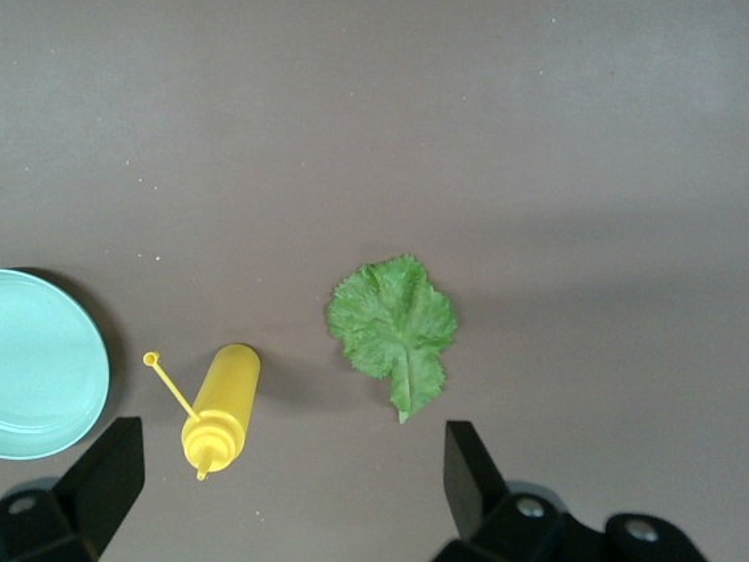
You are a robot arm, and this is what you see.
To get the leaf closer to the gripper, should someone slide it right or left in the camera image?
left
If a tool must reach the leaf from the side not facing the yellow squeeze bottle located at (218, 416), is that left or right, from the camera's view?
right
